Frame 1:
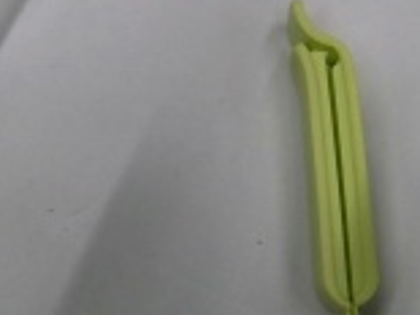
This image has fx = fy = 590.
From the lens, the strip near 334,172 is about 4.7 inches away.
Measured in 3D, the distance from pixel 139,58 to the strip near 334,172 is 2.1 inches.
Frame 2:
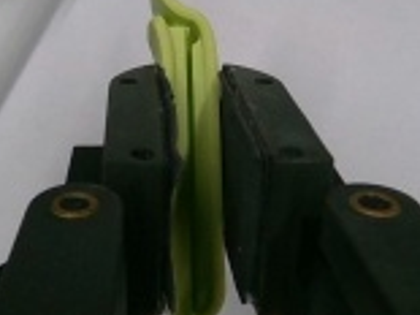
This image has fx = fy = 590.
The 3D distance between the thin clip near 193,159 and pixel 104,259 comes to 1.3 inches.
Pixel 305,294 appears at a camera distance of 3.3 inches.
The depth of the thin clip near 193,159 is 3.7 inches.
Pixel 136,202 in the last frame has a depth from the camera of 3.1 inches.
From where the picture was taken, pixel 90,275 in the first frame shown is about 5.0 inches away.
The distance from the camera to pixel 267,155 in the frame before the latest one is 5.3 inches.
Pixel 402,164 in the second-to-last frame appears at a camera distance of 5.2 inches.
